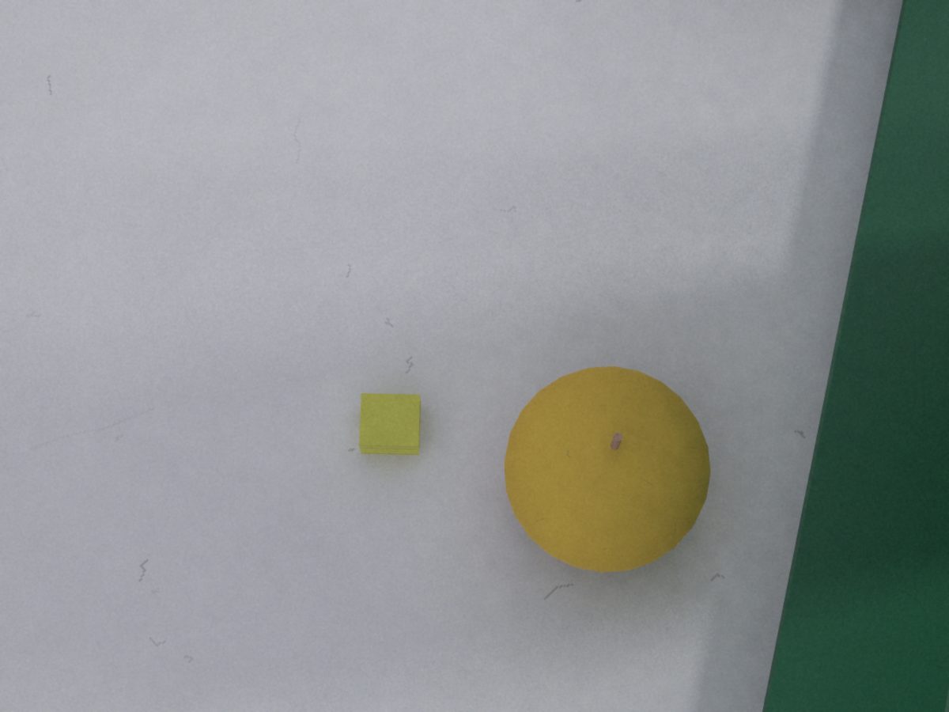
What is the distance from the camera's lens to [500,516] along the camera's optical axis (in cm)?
56.4

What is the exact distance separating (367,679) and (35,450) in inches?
5.04

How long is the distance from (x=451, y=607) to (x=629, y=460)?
0.272ft

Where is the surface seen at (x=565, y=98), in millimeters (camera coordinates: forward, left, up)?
(606, -31, 87)

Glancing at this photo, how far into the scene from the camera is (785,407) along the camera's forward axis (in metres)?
0.575

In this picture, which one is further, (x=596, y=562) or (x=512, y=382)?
(x=512, y=382)

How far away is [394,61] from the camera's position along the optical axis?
609 millimetres

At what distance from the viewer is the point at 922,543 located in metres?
0.554

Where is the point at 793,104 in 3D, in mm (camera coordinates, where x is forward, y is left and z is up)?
(606, -108, 85)

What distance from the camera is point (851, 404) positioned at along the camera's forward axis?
0.567 metres

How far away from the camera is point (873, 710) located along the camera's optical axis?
0.539 metres

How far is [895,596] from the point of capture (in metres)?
0.549

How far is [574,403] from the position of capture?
0.520 metres

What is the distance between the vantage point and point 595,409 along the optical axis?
1.696ft

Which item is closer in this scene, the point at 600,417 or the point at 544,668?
the point at 600,417

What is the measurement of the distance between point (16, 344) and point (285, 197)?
99 millimetres

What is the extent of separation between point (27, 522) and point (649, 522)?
19.6cm

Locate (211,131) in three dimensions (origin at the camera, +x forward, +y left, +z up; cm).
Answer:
(60.1, 8.8, 7.5)

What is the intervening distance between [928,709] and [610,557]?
110mm

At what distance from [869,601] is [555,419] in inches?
4.59
